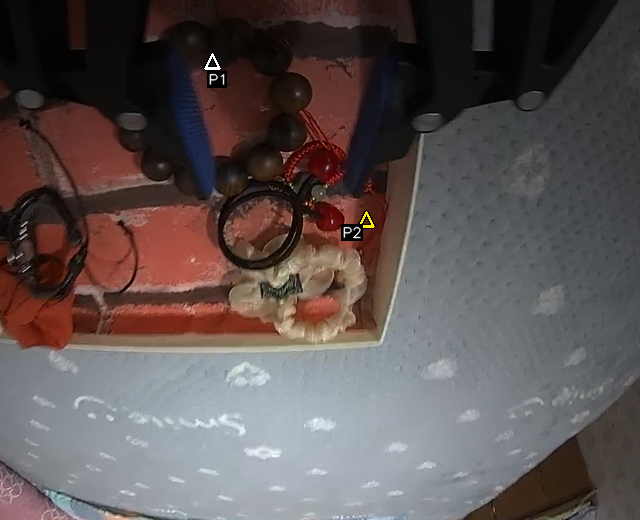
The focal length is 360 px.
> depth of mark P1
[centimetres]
14.7
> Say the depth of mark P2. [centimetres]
21.1
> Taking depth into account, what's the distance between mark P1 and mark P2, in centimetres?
12.3
